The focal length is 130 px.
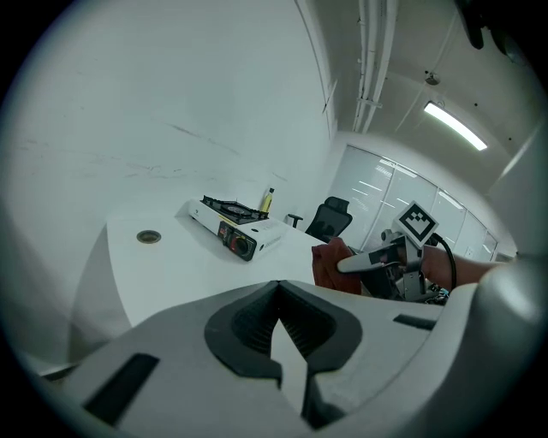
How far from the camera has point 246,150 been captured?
60.2 cm

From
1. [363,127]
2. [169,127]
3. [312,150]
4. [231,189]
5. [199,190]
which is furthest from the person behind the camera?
[363,127]

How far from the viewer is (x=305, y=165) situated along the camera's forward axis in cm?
145.7

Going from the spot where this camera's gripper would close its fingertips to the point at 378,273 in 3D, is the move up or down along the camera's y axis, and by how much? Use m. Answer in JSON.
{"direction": "down", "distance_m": 0.048}

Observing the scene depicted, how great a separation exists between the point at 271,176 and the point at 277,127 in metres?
0.342

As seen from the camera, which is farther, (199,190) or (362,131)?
(362,131)

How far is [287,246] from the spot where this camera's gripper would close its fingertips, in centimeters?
46.5

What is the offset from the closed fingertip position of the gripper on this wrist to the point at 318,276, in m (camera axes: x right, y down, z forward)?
(0.076, 0.058, 0.119)

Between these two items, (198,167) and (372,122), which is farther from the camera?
(372,122)

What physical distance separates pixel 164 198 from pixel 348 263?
55.6cm

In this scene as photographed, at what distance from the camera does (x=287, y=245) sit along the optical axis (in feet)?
1.898

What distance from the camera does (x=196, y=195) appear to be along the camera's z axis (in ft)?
1.569

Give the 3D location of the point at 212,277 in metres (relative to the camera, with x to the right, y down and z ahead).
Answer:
(-0.142, 0.134, 0.262)

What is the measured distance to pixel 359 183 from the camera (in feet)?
7.679

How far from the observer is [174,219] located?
1.345 ft

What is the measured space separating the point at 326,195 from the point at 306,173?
1225 mm

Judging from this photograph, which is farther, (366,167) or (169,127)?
(366,167)

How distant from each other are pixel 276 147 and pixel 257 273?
80.3cm

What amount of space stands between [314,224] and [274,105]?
152.6cm

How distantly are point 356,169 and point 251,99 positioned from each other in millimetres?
2625

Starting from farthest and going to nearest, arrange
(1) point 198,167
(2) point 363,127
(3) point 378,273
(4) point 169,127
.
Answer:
(2) point 363,127, (1) point 198,167, (4) point 169,127, (3) point 378,273

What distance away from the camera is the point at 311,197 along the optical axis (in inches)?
99.33

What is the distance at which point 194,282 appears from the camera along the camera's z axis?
229 millimetres

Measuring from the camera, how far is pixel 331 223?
1615 mm

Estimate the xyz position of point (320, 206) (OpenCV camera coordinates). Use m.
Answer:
(0.662, -0.178, 1.827)

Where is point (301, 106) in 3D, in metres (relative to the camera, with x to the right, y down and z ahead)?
(0.211, -0.897, 0.829)

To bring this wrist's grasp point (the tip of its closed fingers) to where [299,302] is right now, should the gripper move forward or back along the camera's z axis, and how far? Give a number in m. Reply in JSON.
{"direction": "back", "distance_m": 0.034}
